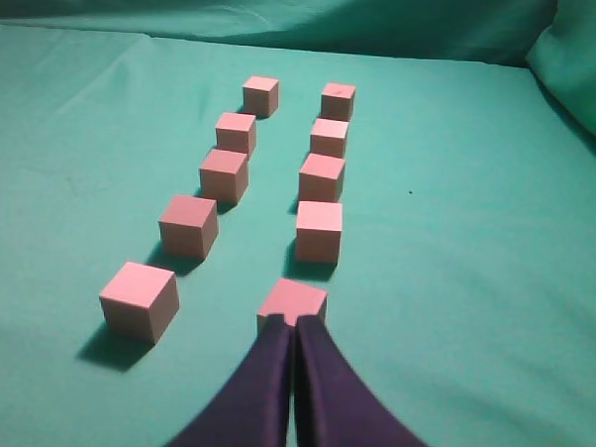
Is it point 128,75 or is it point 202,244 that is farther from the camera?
point 128,75

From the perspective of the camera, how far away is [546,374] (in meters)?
0.27

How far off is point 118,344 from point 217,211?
0.428 feet

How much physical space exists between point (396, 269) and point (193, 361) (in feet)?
0.47

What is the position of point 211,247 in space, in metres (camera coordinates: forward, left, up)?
(0.336, 0.060, -0.016)

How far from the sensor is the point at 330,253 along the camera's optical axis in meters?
0.32

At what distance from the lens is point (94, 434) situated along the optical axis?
0.23 m

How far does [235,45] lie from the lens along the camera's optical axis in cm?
65.2

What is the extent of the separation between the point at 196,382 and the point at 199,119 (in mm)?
291

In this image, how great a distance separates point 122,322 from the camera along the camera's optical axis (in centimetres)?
26.8

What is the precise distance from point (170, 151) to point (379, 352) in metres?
0.26

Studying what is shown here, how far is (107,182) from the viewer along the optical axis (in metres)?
0.38

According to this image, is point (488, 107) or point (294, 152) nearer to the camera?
point (294, 152)

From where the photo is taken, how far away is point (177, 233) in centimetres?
31.7

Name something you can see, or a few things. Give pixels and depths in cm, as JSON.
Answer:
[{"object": "teal table", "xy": [65, 163], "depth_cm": 40.8}]

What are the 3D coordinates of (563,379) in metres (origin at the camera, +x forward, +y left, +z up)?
(0.266, -0.142, -0.083)

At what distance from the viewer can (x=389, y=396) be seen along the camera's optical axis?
0.833 ft

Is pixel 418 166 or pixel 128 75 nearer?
pixel 418 166
